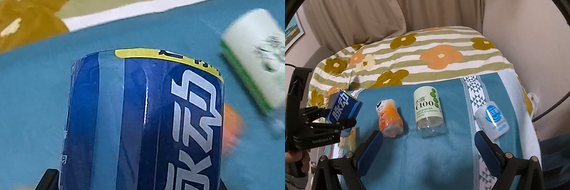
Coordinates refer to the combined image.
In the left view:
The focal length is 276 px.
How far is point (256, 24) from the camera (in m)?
0.22
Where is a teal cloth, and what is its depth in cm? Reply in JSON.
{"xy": [28, 109], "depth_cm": 25.7}
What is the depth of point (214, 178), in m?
0.09
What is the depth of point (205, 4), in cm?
32.1
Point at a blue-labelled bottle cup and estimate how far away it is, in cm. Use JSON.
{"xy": [144, 162], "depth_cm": 7.9}
